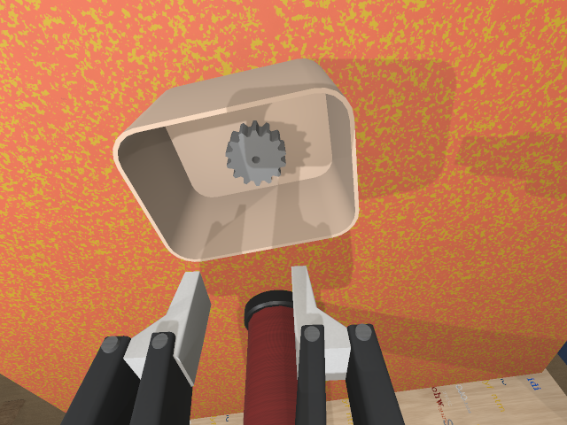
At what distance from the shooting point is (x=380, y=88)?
23.6 centimetres

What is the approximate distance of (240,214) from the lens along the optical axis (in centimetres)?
25.5

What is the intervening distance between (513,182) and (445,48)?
16.7cm

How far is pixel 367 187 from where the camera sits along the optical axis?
292 millimetres

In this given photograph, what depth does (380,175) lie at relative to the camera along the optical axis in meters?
0.28

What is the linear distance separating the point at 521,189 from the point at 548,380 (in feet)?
1.68

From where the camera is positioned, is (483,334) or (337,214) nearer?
(337,214)

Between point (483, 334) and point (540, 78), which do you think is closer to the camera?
point (540, 78)

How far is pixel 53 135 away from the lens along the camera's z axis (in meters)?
0.24

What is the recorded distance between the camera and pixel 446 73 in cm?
23.2

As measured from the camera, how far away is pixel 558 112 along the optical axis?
0.842ft

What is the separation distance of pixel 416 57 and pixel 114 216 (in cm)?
31.0

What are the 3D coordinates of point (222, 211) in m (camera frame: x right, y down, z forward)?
(-0.055, -0.001, 0.264)

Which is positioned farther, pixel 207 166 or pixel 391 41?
pixel 207 166

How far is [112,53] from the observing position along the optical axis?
0.21 metres

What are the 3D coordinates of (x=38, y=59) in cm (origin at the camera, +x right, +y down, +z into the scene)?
(-17.7, -11.1, 21.1)

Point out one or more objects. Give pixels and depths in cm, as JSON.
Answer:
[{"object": "bin", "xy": [208, 191], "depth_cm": 28.2}, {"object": "gear", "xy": [258, 147], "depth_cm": 23.4}]

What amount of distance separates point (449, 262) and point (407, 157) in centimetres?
17.4
